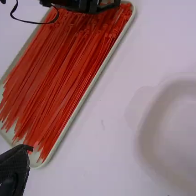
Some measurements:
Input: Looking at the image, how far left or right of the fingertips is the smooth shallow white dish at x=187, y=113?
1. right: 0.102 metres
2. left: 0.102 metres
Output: 1
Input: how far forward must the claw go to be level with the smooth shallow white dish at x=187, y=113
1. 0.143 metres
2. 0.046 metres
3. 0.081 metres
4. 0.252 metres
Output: 1
